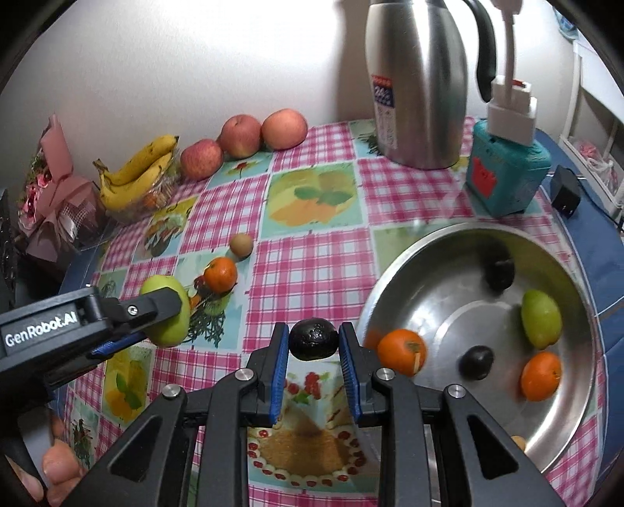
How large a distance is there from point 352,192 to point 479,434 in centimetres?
25.8

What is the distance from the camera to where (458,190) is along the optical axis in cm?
23.3

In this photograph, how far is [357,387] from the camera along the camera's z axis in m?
0.071

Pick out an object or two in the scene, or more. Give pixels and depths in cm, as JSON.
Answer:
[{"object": "steel bowl", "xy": [390, 281], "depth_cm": 16.8}, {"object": "bench", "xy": [312, 257], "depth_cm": 23.5}, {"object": "steel jug", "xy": [419, 77], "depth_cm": 17.0}, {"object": "teal box", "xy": [506, 171], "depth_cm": 15.4}]

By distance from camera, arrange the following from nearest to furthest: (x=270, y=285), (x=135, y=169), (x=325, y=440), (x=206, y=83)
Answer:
(x=325, y=440) < (x=270, y=285) < (x=206, y=83) < (x=135, y=169)

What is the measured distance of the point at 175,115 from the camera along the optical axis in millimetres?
334

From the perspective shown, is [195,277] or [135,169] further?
[135,169]

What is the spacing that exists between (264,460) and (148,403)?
0.152m

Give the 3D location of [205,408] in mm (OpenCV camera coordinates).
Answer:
(-34, 45, 62)

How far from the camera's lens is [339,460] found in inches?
5.42

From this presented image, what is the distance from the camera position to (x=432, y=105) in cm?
19.1

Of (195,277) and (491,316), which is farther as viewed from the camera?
(195,277)

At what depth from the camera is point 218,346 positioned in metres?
0.211

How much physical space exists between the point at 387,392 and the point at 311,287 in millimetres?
154

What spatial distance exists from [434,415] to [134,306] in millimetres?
138

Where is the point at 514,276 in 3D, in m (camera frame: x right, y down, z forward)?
(0.190, 0.008, 0.163)

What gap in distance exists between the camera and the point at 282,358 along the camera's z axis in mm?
92

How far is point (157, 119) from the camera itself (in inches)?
13.14
